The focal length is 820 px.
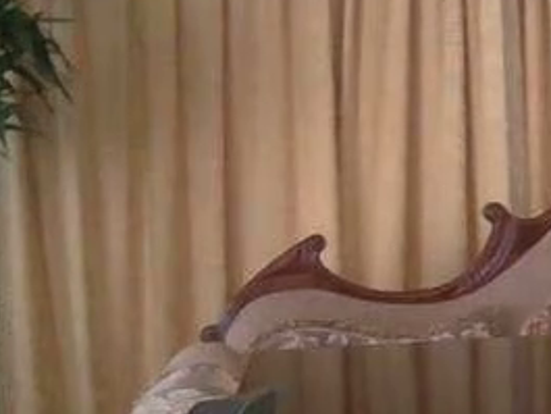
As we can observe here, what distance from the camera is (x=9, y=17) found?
238.7 cm

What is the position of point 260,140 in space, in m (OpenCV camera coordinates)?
(-0.044, -0.242, 3.040)

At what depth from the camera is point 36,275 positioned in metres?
3.067

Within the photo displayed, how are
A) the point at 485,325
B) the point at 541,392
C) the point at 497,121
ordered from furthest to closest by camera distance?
the point at 497,121, the point at 485,325, the point at 541,392

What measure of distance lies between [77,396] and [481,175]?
1643 millimetres

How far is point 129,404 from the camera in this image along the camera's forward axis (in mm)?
3001

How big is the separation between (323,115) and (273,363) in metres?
1.829

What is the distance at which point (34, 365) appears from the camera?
10.038ft

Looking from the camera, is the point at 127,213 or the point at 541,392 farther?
the point at 127,213

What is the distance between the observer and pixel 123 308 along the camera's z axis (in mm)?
3082

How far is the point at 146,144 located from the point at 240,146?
0.325 metres

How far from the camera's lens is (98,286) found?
306.0cm

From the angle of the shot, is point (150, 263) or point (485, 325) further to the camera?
point (150, 263)

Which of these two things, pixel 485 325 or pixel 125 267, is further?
pixel 125 267

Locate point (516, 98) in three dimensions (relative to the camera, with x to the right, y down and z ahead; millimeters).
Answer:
(900, -408, 2978)

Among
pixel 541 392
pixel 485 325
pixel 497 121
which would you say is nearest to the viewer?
pixel 541 392

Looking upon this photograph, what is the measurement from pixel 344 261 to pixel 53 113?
3.719 ft

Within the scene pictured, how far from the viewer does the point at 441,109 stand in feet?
9.801

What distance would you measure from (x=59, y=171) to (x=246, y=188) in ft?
2.111

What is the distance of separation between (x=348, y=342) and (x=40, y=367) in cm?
131.2

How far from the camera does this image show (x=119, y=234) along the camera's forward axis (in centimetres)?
306.5

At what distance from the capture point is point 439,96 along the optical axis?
299.2 centimetres

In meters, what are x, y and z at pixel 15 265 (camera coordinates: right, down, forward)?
(-0.880, 0.202, 3.051)
